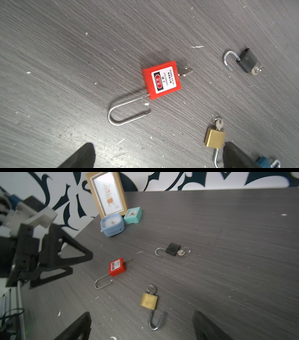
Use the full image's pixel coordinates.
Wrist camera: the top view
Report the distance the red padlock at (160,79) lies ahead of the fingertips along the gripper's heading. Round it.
About 0.09m.
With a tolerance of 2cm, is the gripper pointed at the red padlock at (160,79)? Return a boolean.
True
